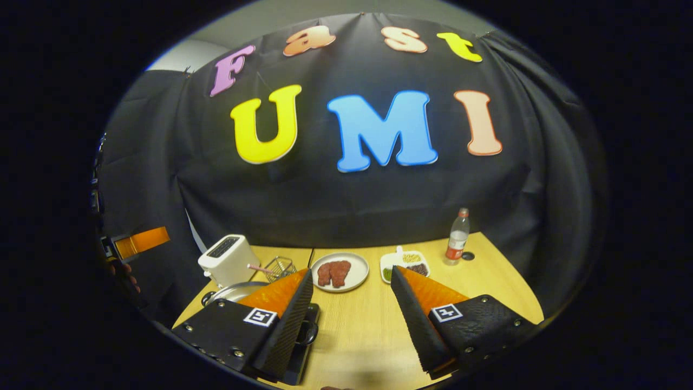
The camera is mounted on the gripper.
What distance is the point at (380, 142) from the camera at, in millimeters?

About 530 millimeters

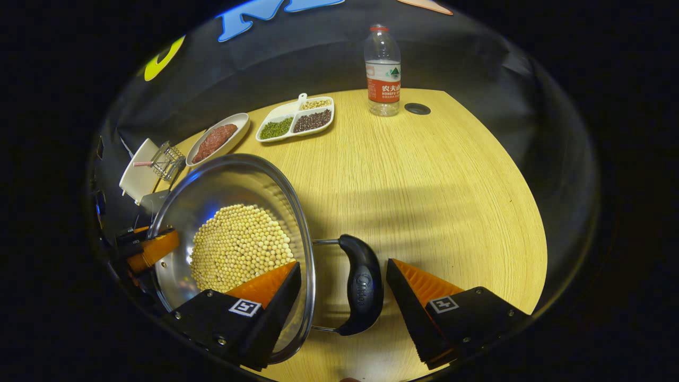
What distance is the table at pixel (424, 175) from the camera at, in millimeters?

About 193 millimeters

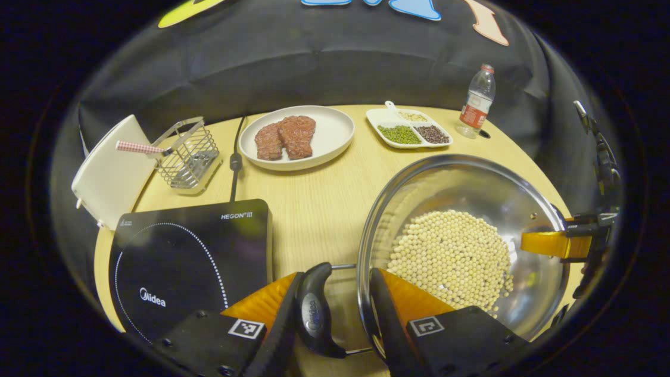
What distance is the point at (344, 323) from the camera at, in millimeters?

About 139 millimeters

